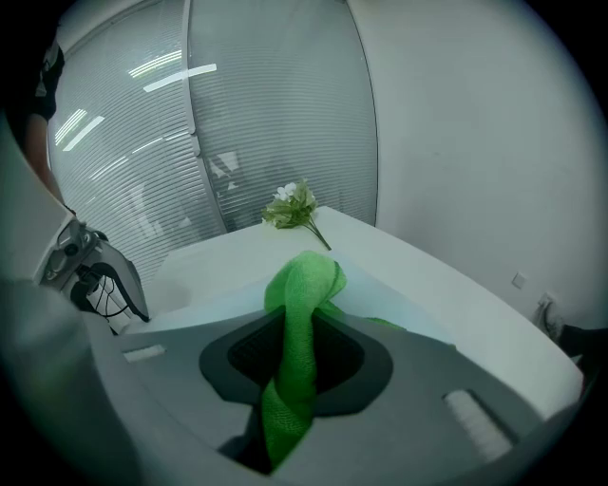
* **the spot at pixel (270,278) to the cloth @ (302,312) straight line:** 16.1 cm
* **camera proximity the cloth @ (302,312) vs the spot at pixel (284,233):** The cloth @ (302,312)
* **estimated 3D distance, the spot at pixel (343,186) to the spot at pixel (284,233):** 66.4 cm
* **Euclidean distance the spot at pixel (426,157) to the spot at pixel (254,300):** 114.6 cm
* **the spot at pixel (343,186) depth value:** 87.9 cm
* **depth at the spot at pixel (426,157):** 66.6 cm
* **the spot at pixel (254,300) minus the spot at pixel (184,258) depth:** -14.7 cm
